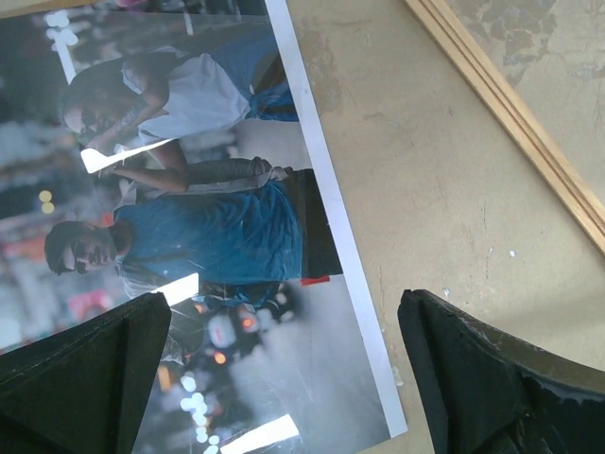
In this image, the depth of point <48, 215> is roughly 0.30m.
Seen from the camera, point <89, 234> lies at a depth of 0.30m.
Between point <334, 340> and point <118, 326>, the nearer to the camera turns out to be point <118, 326>.
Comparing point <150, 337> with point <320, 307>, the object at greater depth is point <320, 307>.
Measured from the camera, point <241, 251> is 0.32m away.
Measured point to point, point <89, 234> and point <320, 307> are 0.19m apart.
